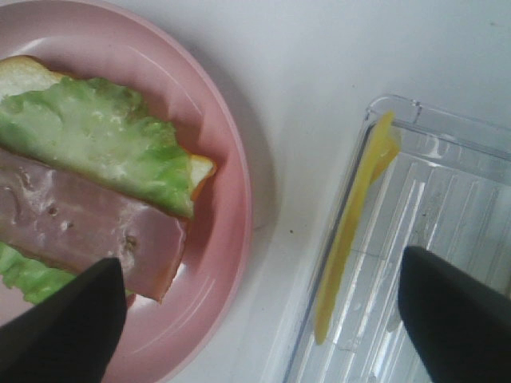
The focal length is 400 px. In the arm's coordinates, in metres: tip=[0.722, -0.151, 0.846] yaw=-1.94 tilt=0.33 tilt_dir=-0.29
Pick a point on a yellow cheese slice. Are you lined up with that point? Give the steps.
Yellow cheese slice: at (351, 225)
Going straight down, the gripper lands at: (256, 227)
Offset right in the picture: about 0.037 m
Offset up in the picture: about 0.011 m
Picture right, in the arm's axes = (cos(yaw), sin(yaw)) = (cos(-1.94), sin(-1.94)) = (-0.361, -0.933)
Picture up, in the arm's axes = (-sin(yaw), cos(yaw)) = (0.933, -0.361)
Move = offset right * picture right + offset up * picture up = 0.037 * (-0.361, -0.933) + 0.011 * (0.933, -0.361) = (-0.003, -0.038) m
Goal = tip + move = (0.722, -0.151) + (-0.003, -0.038) = (0.719, -0.189) m
Distance to move = sqrt((-0.003)^2 + (-0.038)^2) = 0.038 m
Lined up (within 0.02 m)? 0.038 >= 0.02, so no
